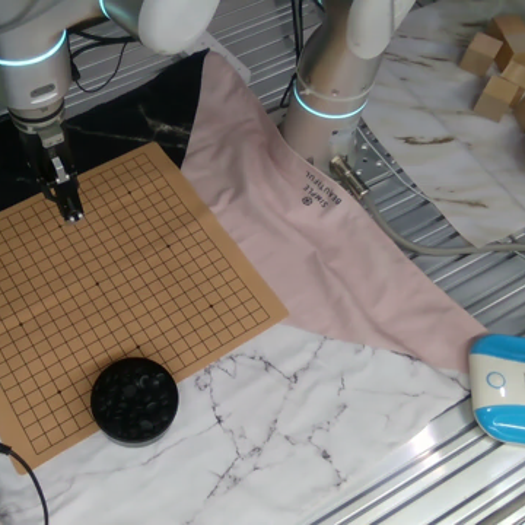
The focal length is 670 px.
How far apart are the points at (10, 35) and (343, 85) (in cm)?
56.9
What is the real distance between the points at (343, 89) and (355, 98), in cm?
3.5
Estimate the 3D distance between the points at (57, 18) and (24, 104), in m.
0.109
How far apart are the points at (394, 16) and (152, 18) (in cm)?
46.4
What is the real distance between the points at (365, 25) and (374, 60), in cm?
10.0
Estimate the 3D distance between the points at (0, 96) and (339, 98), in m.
0.559
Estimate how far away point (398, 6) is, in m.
0.931
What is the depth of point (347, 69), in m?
1.017
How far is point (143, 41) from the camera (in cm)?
67.2
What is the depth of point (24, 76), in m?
0.724
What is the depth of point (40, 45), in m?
0.698
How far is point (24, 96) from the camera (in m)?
0.750
